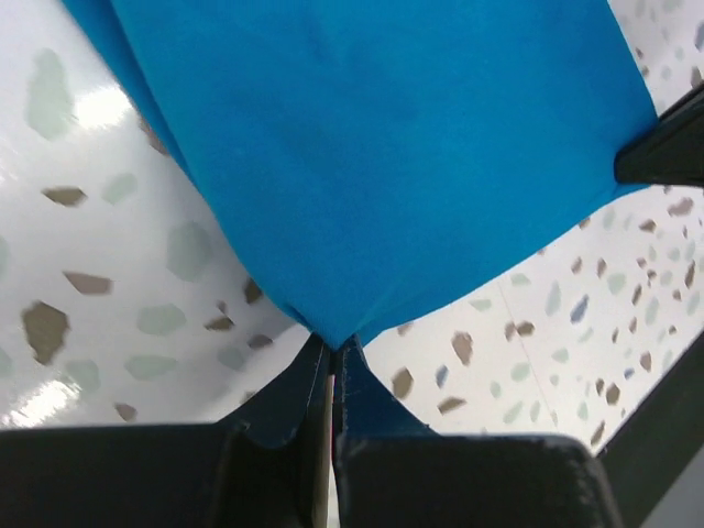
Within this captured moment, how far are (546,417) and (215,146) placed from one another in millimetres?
252

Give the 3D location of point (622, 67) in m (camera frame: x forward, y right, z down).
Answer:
(0.178, 0.110, -0.084)

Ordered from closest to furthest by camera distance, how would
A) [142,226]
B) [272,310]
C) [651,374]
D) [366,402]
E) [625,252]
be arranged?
1. [366,402]
2. [142,226]
3. [272,310]
4. [625,252]
5. [651,374]

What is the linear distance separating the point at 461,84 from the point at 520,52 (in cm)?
3.1

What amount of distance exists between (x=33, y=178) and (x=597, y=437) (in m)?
0.358

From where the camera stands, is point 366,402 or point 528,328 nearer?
point 366,402

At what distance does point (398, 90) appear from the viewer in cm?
16.0

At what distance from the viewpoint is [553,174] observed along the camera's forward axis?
0.187 m

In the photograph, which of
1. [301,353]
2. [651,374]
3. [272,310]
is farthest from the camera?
[651,374]

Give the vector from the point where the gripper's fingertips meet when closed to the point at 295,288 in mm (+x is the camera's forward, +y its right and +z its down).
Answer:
(2, -14, -17)

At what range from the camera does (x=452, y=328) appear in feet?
0.712

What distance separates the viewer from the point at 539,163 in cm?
18.4

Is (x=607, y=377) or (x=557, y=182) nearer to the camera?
(x=557, y=182)

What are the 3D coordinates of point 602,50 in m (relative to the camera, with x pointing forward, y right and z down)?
(0.177, 0.102, -0.091)

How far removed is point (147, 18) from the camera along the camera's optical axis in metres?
0.125

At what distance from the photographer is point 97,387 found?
5.70 inches

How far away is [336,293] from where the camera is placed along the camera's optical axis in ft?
0.507

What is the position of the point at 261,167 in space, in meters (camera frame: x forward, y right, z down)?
(0.146, -0.033, -0.034)

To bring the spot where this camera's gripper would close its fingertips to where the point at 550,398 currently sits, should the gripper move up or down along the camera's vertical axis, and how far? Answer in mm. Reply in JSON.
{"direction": "down", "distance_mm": 59}

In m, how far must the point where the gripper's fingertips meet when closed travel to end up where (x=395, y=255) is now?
0.040

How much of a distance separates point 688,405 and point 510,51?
0.350 m

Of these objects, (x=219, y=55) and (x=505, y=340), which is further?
(x=505, y=340)

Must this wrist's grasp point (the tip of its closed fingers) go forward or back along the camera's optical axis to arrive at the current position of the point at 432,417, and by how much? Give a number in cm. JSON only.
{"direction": "forward", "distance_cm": 7.5}

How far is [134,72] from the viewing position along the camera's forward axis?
12.9cm

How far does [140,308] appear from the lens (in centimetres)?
14.6

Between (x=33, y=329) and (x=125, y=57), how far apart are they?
8.8 cm

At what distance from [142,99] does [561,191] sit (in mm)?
169
